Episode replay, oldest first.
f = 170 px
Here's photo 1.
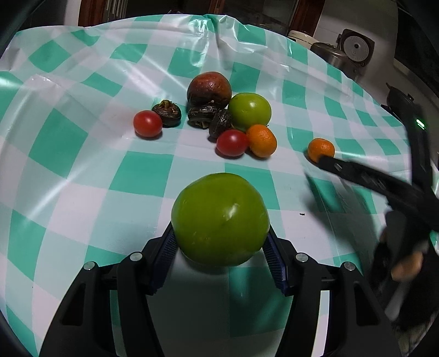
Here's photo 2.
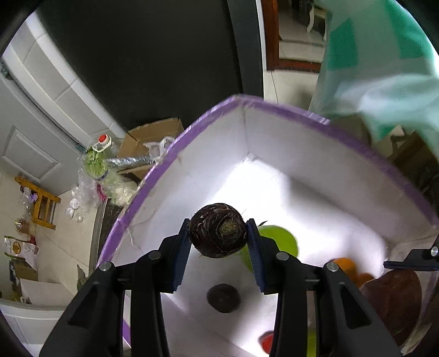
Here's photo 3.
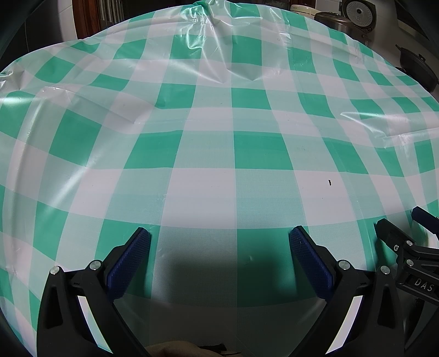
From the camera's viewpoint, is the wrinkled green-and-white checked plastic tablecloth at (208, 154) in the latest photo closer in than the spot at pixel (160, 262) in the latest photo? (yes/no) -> no
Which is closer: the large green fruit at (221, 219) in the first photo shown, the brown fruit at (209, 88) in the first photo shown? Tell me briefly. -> Closer: the large green fruit
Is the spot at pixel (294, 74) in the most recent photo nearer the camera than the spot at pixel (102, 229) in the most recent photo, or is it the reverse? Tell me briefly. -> The spot at pixel (102, 229) in the most recent photo.
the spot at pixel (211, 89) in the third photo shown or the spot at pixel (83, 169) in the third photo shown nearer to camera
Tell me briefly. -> The spot at pixel (83, 169) in the third photo shown, it seems.
